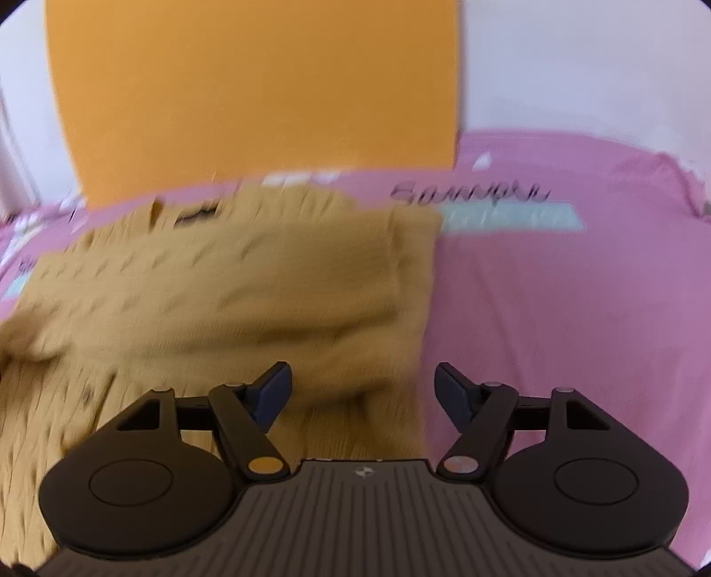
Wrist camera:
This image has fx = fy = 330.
Distance of the point at (492, 158) from the lens? -> Estimated at 36.3 cm.
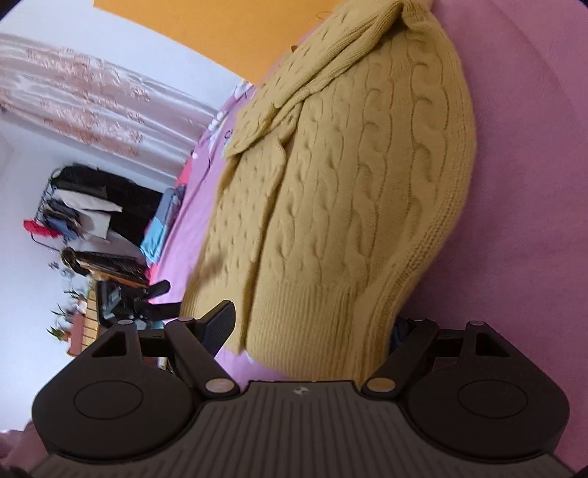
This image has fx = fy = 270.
Distance of the point at (254, 80) from the lens? -> Estimated at 63.3 cm.
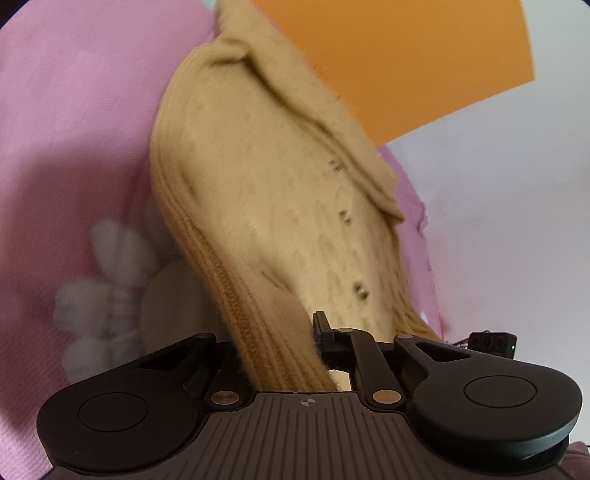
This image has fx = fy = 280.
Distance of the point at (264, 184) from the lens? -> Estimated at 20.7 cm.
